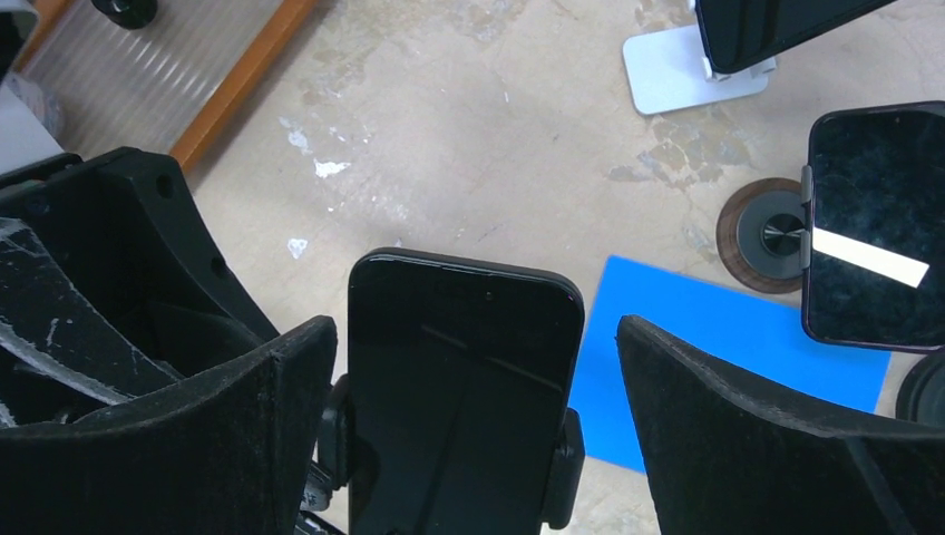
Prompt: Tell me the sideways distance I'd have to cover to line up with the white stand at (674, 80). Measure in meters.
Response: 0.159 meters to the right, roughly.

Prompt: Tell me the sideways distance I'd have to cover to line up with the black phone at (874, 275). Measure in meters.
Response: 0.242 meters to the right, roughly.

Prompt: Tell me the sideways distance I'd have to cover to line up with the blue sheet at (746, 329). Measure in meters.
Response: 0.213 meters to the right, roughly.

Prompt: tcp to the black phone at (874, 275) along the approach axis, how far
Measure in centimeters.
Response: 10.1 centimeters or so.

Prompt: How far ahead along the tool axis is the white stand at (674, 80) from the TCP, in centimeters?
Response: 28.6 centimeters ahead.

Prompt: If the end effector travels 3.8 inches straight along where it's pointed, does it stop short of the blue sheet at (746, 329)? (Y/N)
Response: Y

